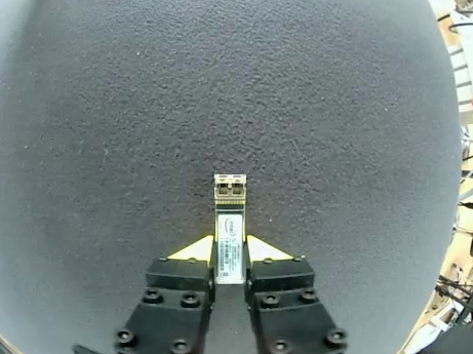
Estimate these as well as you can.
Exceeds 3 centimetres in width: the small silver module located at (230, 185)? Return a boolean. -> false
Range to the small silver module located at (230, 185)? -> approximately 10.1 centimetres
